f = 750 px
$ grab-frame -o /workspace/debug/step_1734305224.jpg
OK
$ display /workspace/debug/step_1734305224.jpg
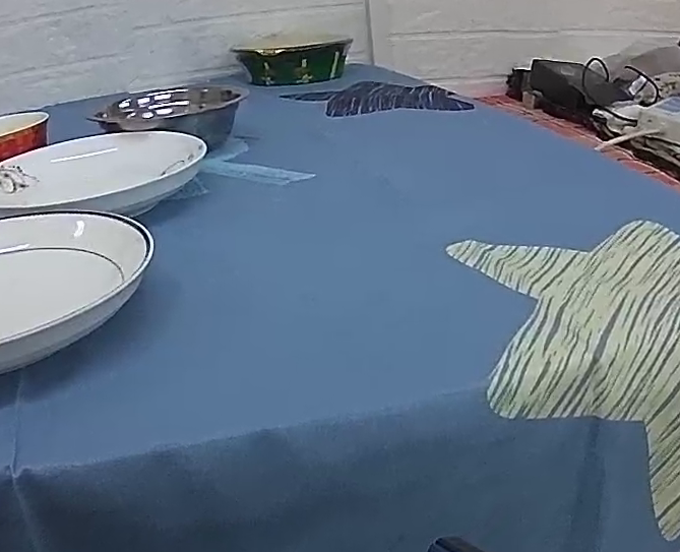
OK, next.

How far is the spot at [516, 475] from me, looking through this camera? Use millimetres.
306

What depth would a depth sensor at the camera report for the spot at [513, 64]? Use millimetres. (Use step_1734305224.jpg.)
1239

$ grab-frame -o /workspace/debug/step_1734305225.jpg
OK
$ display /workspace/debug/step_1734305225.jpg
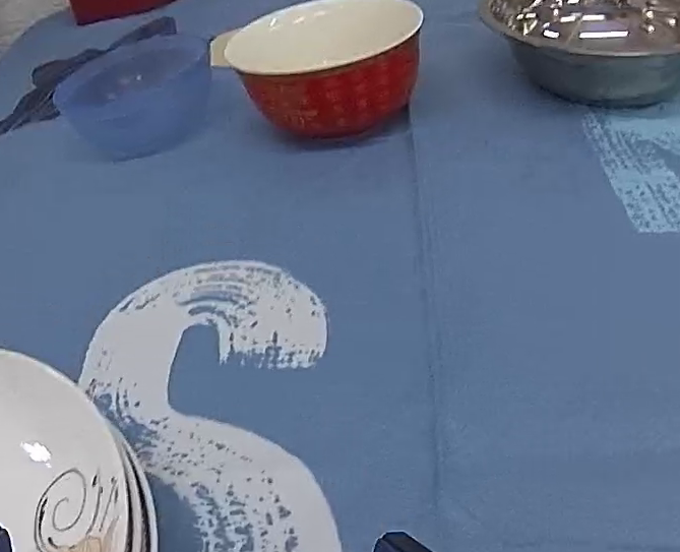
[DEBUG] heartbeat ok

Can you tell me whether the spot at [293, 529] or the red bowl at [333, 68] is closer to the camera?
spot at [293, 529]

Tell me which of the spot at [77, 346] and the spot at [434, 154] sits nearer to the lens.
spot at [77, 346]

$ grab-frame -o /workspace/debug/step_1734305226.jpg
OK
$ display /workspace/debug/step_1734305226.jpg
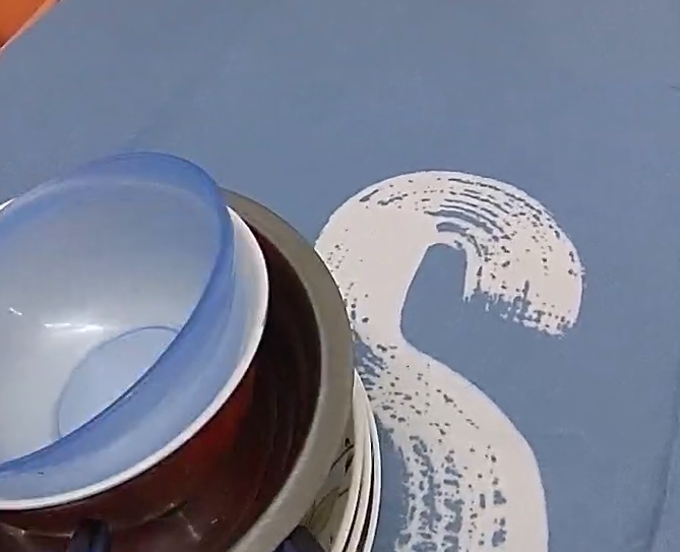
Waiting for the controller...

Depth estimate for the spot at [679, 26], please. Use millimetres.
377

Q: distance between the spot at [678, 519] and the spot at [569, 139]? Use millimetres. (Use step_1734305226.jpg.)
175

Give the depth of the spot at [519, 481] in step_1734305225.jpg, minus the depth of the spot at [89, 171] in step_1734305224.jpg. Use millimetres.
-364

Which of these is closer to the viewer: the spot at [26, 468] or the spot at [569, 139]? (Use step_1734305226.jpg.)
spot at [26, 468]

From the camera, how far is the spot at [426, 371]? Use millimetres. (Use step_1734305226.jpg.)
251

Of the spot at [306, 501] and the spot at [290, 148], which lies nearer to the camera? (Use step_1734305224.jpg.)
spot at [306, 501]

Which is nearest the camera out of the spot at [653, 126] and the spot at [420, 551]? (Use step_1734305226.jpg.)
spot at [420, 551]

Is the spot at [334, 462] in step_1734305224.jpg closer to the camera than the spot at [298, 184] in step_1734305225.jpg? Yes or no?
Yes

